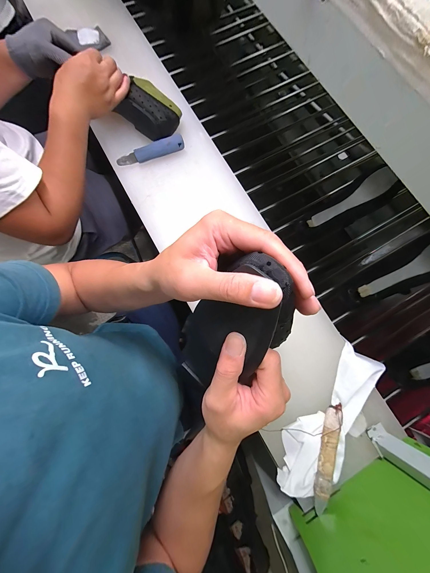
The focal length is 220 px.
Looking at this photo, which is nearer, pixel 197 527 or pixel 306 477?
pixel 197 527

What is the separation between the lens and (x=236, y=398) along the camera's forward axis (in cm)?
21.3

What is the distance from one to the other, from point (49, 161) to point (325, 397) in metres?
0.66

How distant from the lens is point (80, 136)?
41.5cm

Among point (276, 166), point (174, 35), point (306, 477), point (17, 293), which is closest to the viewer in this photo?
point (17, 293)

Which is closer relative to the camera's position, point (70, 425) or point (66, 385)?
point (70, 425)

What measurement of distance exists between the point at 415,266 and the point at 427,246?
0.156 feet

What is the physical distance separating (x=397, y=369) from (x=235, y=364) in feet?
1.51

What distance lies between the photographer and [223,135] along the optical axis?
0.61 metres

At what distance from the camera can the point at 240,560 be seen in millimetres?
539

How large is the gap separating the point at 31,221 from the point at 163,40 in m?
0.73

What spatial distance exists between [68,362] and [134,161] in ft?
1.51

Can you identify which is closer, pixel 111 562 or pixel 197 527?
pixel 111 562

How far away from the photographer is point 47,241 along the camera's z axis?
0.43 meters

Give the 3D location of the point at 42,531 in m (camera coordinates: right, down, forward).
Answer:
(-0.121, 0.171, 0.152)

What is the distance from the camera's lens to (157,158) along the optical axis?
0.51 meters

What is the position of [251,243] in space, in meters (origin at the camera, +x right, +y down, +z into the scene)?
(0.028, -0.034, 0.171)

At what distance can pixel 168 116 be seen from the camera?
48.8cm

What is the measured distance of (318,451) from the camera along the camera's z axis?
38.0 cm

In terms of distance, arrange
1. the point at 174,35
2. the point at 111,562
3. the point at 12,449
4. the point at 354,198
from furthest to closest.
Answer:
the point at 174,35
the point at 354,198
the point at 111,562
the point at 12,449

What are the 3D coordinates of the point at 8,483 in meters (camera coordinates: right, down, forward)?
(-0.140, 0.133, 0.147)

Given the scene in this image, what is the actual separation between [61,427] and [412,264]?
63.2 cm

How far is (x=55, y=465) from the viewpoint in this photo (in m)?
0.17
